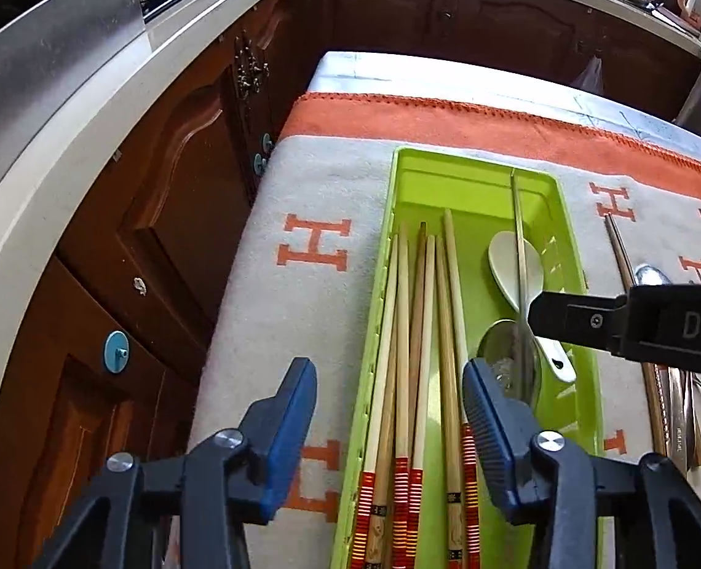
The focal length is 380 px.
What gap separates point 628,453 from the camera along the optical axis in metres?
0.169

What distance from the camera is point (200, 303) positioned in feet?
1.505

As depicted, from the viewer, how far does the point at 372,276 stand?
239 millimetres

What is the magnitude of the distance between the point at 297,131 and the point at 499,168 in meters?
0.184

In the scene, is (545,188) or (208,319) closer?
(545,188)

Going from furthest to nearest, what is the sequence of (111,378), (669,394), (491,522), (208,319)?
(208,319) > (111,378) > (669,394) > (491,522)

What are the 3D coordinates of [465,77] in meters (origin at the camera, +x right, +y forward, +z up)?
(0.138, 0.402, 0.257)

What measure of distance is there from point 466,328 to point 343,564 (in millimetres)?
148

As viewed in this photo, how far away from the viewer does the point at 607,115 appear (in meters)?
0.385

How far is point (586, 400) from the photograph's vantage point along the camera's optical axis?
0.152 metres

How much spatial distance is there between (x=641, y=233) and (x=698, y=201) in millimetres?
163

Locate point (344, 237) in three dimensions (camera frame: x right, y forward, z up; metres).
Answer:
(-0.005, 0.255, 0.032)

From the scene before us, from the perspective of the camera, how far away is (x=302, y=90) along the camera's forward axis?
794mm

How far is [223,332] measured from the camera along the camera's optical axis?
218 mm

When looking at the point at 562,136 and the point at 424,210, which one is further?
the point at 562,136

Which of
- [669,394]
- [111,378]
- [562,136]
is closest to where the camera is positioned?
[669,394]

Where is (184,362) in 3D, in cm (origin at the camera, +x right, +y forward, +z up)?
(-19.8, 41.0, -9.3)

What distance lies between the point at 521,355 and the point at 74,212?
295 millimetres

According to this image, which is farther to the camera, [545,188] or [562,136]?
[562,136]

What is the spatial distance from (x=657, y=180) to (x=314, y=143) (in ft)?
1.232

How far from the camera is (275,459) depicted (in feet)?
0.257

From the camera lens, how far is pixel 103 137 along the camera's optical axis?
0.681 ft

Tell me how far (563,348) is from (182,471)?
181 millimetres
